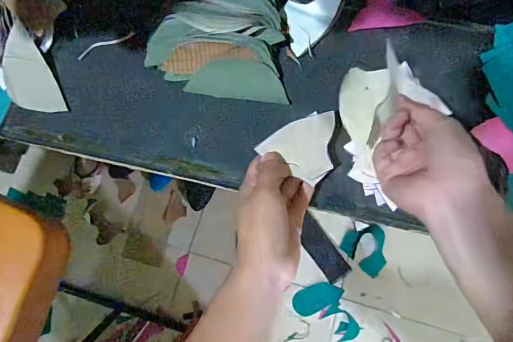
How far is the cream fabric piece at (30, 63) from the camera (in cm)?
40.0
